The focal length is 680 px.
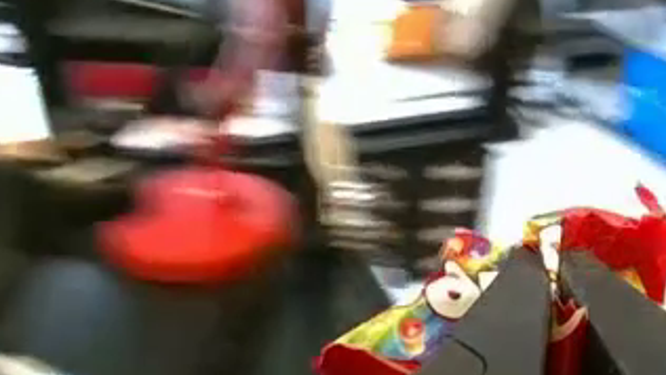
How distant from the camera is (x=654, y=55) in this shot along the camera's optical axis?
2509 millimetres

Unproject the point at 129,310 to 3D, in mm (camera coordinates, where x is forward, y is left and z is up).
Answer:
(553, 149, -92)

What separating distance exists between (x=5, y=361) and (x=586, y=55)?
3.093 m

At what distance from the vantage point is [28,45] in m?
0.979

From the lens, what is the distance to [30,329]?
0.537 meters

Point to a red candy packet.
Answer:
[412,333]

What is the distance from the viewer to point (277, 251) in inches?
24.07

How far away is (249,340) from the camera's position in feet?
1.709

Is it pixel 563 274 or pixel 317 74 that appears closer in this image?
pixel 563 274

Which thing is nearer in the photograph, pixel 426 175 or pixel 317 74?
pixel 317 74

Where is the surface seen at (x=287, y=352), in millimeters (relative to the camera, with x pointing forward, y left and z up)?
(509, 30, -119)

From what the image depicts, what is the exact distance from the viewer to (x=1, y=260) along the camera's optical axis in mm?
610

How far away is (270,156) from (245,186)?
0.083m

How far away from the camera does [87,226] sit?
65.0 cm

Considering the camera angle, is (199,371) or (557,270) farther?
(199,371)

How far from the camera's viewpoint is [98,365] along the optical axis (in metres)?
0.506

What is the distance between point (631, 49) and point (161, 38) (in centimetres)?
225.7

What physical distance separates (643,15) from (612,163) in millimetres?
780
